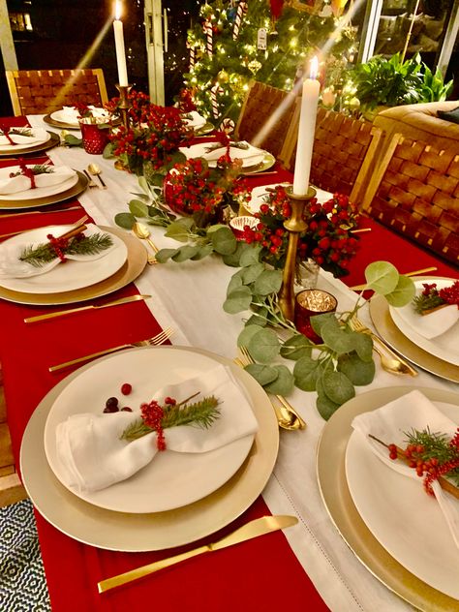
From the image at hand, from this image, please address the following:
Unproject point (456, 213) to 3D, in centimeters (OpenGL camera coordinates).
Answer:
(56, 23, -111)

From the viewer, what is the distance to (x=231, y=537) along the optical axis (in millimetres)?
469

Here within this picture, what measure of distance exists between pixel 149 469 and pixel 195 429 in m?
0.07

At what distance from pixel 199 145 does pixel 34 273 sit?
850mm

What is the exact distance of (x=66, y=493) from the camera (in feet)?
1.59

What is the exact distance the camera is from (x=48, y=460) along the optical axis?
0.49 meters

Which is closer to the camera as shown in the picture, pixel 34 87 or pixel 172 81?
pixel 34 87

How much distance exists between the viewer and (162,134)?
1.22 meters

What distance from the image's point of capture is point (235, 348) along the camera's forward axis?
0.74 metres

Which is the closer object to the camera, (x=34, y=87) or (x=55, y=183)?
(x=55, y=183)

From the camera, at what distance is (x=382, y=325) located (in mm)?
765

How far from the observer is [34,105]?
2.21 m

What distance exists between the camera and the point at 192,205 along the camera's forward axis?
1.01m

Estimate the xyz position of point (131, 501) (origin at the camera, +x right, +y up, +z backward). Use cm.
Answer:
(-10, -20, -46)

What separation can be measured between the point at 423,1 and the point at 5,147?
14.7 feet

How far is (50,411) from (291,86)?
138 inches

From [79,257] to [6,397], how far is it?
0.33 meters

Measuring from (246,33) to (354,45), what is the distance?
82cm

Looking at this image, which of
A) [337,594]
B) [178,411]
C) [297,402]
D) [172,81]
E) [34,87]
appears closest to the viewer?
[337,594]

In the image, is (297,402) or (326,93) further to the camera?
(326,93)

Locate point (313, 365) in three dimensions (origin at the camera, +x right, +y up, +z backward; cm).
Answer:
(12, -9, -66)

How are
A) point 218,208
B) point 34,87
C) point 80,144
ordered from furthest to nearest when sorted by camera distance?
point 34,87 > point 80,144 > point 218,208

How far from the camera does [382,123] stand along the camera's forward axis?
323cm
